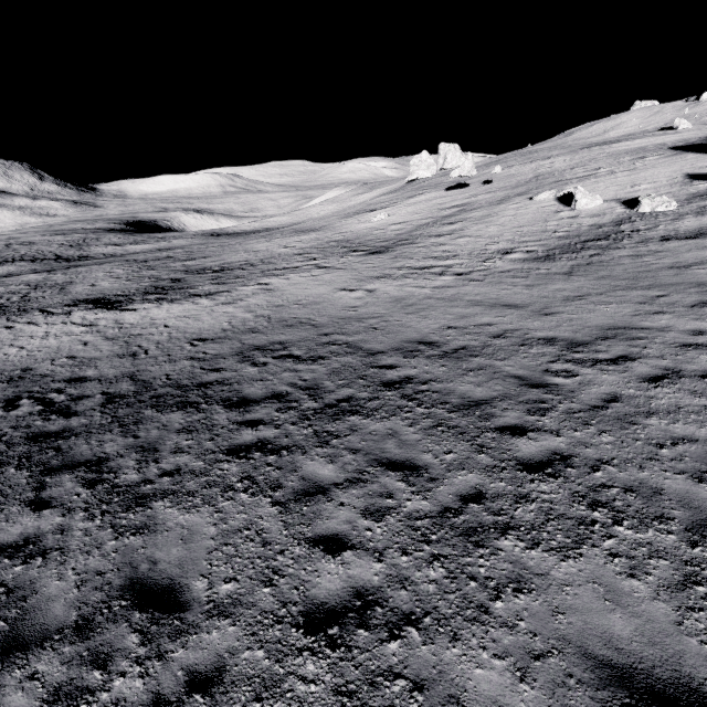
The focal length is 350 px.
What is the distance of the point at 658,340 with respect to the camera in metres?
9.11

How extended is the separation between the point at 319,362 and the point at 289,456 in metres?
4.47

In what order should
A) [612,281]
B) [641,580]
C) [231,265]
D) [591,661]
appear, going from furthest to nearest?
[231,265]
[612,281]
[641,580]
[591,661]

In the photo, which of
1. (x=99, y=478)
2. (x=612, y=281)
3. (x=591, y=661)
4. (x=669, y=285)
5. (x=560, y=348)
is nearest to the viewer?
(x=591, y=661)

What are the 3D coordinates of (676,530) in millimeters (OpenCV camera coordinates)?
(4249, 2331, 4648)

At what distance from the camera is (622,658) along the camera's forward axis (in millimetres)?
3543

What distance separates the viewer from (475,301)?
14438mm

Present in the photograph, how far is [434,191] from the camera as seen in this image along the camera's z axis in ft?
157

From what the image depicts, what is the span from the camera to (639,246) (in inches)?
639

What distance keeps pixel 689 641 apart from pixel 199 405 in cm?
990

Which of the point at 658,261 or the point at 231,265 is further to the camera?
the point at 231,265

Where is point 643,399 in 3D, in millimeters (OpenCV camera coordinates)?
(5928, 937, 7227)

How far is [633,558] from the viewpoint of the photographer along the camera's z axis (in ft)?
14.5

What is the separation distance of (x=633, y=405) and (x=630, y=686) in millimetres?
5231

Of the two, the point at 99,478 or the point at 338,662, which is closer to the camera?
the point at 338,662

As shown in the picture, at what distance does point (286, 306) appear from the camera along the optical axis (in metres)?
18.2

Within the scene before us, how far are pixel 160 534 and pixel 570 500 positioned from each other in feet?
21.2

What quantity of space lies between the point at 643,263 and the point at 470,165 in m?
27.7

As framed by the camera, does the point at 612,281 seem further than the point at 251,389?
Yes

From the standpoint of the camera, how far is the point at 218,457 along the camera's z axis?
7.46m

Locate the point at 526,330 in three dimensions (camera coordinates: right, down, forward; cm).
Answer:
(541, -71, 1106)

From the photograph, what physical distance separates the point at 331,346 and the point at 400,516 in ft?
25.0

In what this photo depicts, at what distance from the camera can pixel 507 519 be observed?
517 cm
